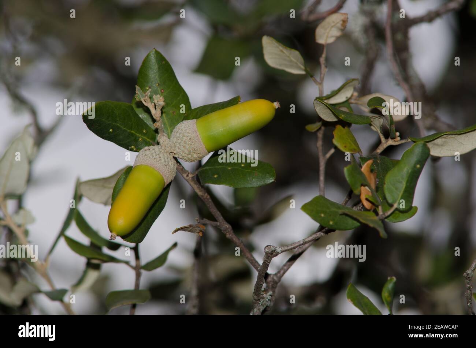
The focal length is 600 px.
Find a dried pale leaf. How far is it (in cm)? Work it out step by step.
Position in the image: (383, 96)
Edge pixels: (357, 98), (407, 115)
Apparent size = sqrt((407 - 357)^2 + (115 - 98)^2) = 53 px
True size: about 1.9 cm
Depth = focal length * true size / apparent size = 600 * 1.9 / 53 = 21.5 cm
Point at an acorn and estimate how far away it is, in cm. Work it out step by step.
Position in the image: (220, 128)
Edge pixels: (174, 148), (278, 104)
Apparent size = sqrt((278 - 174)^2 + (148 - 104)^2) = 113 px
True size: about 3.4 cm
Depth = focal length * true size / apparent size = 600 * 3.4 / 113 = 18.1 cm
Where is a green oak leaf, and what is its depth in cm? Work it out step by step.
Position in the image: (164, 88)
Edge pixels: (148, 53), (179, 122)
Apparent size = sqrt((179 - 148)^2 + (122 - 53)^2) = 76 px
True size: about 2.5 cm
Depth = focal length * true size / apparent size = 600 * 2.5 / 76 = 19.7 cm
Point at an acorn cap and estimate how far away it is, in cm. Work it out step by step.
Position in the image: (188, 141)
Edge pixels: (181, 122), (194, 161)
Apparent size = sqrt((194 - 181)^2 + (161 - 122)^2) = 41 px
True size: about 1.3 cm
Depth = focal length * true size / apparent size = 600 * 1.3 / 41 = 19.0 cm
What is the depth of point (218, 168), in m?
0.196
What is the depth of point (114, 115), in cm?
18.9
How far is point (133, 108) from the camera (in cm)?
19.5
